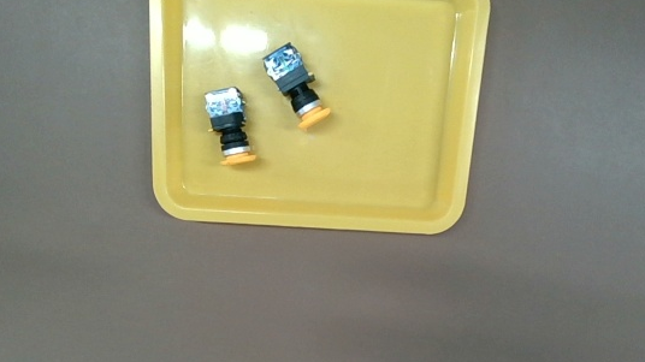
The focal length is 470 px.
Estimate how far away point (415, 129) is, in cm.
50.9
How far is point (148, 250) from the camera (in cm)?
53.2
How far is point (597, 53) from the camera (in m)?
0.49
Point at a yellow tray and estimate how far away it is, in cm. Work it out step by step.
Location: (179, 199)
Edge pixels: (151, 82), (477, 101)
Apparent size = sqrt((477 - 151)**2 + (101 - 82)**2) = 327 px
Real size ~ 33.5 cm
Depth = focal length * real size / apparent size = 470 * 33.5 / 327 = 48.1 cm
